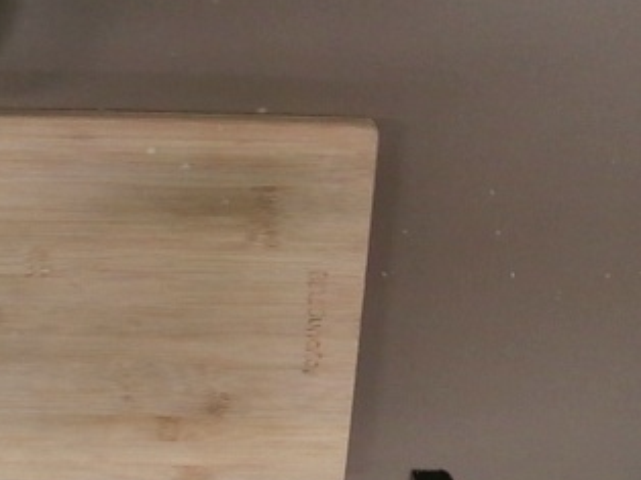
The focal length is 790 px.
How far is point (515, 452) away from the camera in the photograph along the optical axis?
53.1cm

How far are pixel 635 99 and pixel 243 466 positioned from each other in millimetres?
308

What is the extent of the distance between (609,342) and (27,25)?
37.9 cm

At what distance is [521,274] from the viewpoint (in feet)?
1.551

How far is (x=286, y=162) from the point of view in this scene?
16.13 inches

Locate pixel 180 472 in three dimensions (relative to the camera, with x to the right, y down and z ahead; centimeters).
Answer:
(-8.7, 14.4, 49.2)

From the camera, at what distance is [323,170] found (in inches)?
16.31

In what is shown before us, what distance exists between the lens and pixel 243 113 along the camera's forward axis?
41.0cm

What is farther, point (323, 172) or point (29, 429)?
point (29, 429)

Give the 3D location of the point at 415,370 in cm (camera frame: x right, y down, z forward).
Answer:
(5.6, 7.8, 49.5)

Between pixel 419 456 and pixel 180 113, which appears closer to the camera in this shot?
pixel 180 113

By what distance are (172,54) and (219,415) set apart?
21.6cm

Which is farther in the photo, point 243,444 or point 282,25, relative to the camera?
point 243,444

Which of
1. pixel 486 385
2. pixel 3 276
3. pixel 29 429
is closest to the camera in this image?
pixel 3 276

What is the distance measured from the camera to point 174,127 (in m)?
0.395

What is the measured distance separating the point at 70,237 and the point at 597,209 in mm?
291

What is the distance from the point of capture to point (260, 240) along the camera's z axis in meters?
0.428

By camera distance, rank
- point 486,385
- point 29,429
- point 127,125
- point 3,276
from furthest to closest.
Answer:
point 486,385
point 29,429
point 3,276
point 127,125

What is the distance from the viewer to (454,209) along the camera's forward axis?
1.474ft

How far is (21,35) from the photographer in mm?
379

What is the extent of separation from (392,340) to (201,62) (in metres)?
0.201

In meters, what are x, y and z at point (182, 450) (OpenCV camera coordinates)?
(-0.085, 0.128, 0.485)

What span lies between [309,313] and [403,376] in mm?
83
